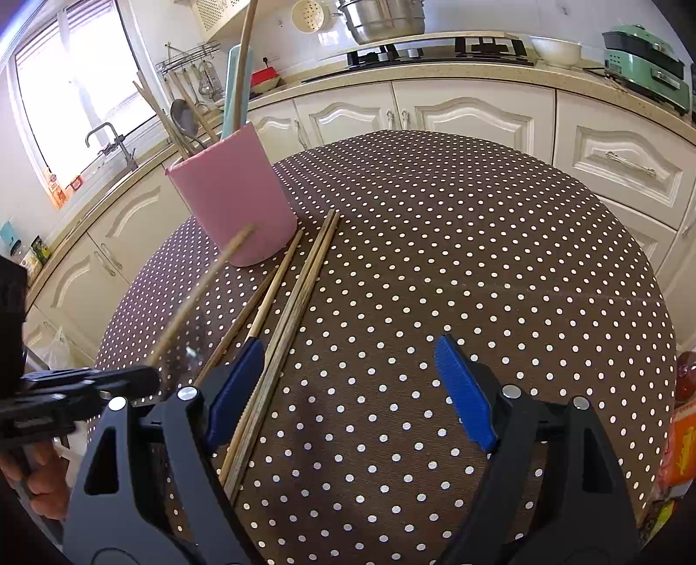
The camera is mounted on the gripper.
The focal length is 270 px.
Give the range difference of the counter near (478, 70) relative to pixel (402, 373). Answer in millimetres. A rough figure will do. 270
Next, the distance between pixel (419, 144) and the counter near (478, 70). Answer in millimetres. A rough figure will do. 323
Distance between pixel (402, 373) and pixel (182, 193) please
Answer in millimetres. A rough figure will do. 205
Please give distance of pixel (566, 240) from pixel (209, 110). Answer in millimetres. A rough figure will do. 1861
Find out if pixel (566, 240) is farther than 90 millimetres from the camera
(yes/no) Yes
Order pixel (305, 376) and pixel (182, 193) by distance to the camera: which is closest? pixel (305, 376)
